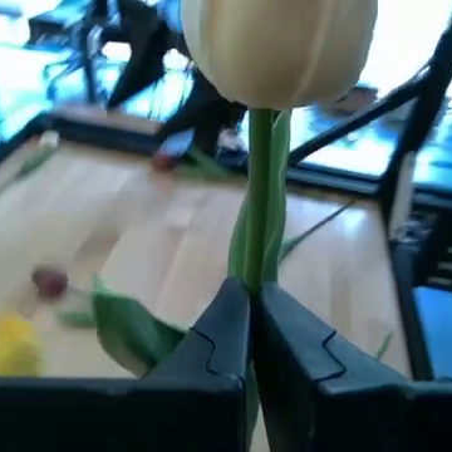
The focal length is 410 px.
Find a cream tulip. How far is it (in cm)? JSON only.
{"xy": [276, 49], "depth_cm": 7.6}
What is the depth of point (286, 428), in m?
0.068
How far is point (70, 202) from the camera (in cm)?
67.8
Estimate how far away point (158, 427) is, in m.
0.036
